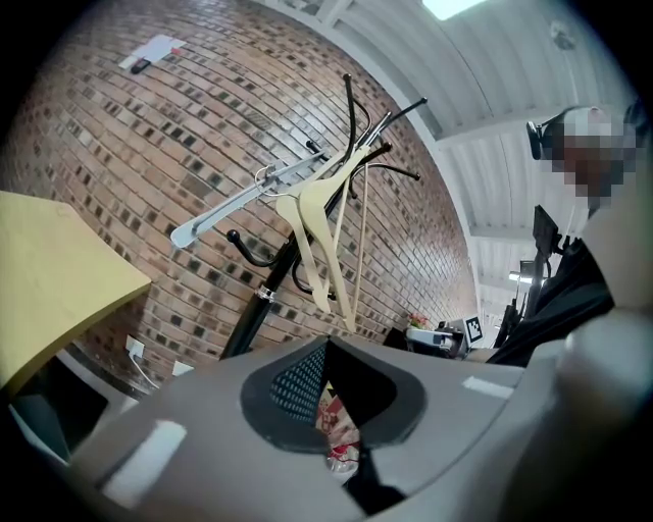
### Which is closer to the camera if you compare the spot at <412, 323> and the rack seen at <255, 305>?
The rack seen at <255, 305>

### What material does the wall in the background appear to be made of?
The wall appears to be made of brick.

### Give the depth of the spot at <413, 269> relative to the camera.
106.4 cm

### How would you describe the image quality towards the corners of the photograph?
The corners fade into darkness, and the view is visibly curved as if taken through a wide-angle lens.

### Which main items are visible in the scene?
The scene includes a black coat stand with several hangers, a yellow surface, wall outlets, a light fixture, and a person with a pixelated face.

